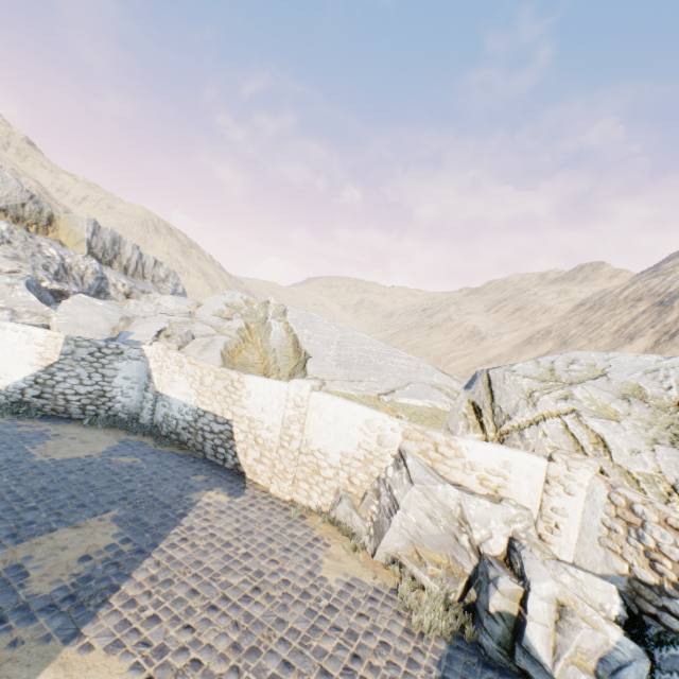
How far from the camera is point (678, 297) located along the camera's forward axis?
41.2m

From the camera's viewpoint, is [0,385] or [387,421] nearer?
[387,421]

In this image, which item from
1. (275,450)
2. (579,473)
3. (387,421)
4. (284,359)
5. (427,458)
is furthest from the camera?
(284,359)

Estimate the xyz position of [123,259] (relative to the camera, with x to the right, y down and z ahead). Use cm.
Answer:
(-2091, -776, 3288)

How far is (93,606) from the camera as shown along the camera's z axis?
204 inches

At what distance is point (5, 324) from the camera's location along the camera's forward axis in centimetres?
1200

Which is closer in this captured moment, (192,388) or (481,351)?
(192,388)

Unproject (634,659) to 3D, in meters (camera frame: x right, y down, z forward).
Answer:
(4.08, 4.42, 4.69)

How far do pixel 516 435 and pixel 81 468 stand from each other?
1130 centimetres

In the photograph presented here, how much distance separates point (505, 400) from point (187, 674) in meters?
8.36

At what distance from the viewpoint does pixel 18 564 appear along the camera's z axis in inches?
223

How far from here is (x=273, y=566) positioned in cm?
672

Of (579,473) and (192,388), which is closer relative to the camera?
(579,473)

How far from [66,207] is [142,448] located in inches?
2966

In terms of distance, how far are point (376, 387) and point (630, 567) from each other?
7.75 meters

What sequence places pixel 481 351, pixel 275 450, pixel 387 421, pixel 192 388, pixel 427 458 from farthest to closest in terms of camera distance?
pixel 481 351
pixel 192 388
pixel 275 450
pixel 387 421
pixel 427 458

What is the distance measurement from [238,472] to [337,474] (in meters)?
3.53

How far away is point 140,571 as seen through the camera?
6.00 meters

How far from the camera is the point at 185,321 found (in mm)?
19688

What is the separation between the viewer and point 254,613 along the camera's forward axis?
5559mm

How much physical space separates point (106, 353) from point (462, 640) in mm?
13429

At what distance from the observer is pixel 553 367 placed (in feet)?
33.9

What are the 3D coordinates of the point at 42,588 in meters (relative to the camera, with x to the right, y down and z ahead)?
(-4.65, 3.90, 5.33)
